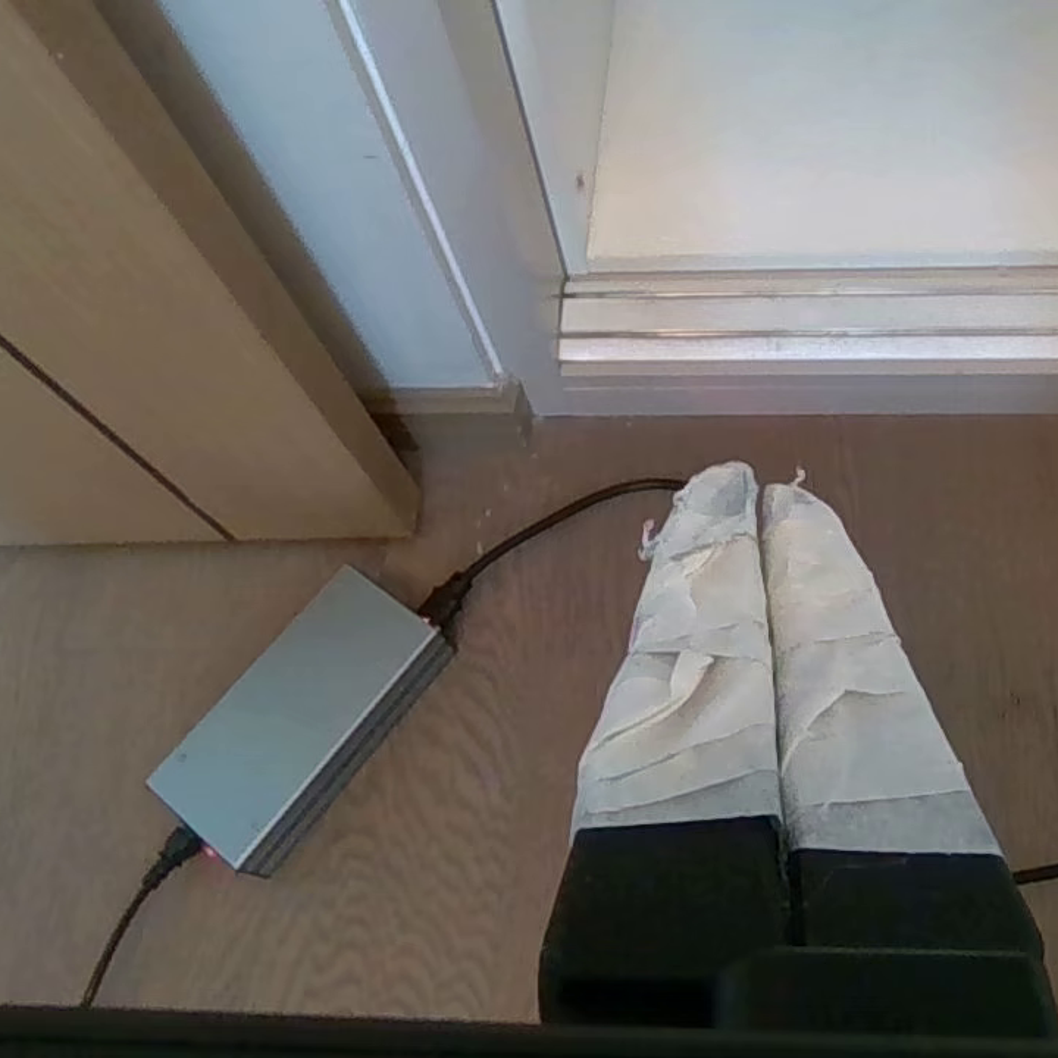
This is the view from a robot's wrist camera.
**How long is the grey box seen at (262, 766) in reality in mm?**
205

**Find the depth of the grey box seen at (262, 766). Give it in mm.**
665

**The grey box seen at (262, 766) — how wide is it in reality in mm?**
109

